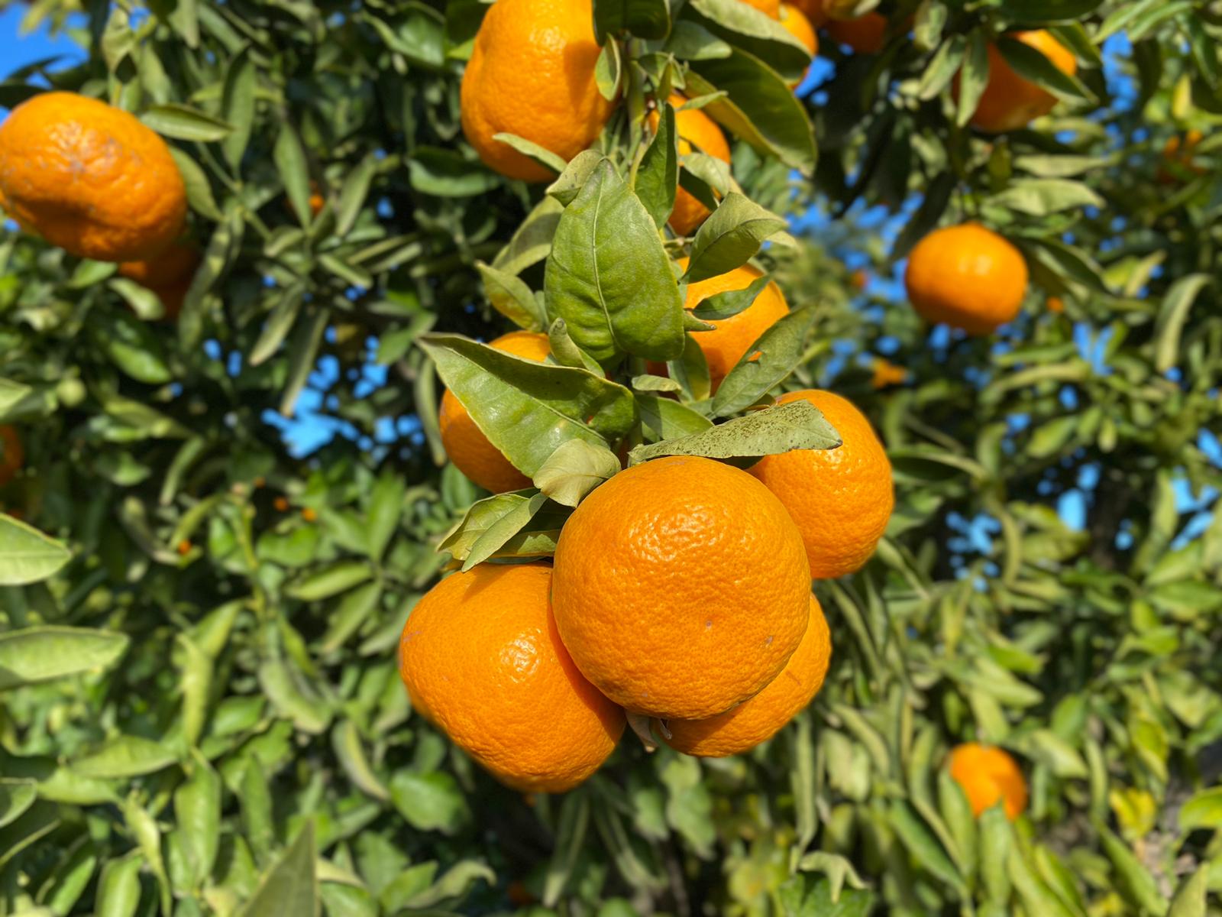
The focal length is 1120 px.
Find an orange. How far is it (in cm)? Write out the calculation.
Pixel: (680, 588)
Edges: (675, 715), (687, 456)
Size in pixels = sqrt((687 - 675)^2 + (715 - 456)^2) = 259 px
Real size ≈ 6.7 cm
Distance = focal length * real size / size in pixels = 1120 * 6.7 / 259 = 29.0 cm
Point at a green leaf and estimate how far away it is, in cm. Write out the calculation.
Pixel: (529, 400)
Edges: (419, 341), (627, 432)
Size in pixels = sqrt((627 - 419)^2 + (432 - 341)^2) = 227 px
Real size ≈ 6.5 cm
Distance = focal length * real size / size in pixels = 1120 * 6.5 / 227 = 32.1 cm
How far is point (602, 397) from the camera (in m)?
0.327
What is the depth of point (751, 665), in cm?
29.5
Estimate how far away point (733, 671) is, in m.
0.293
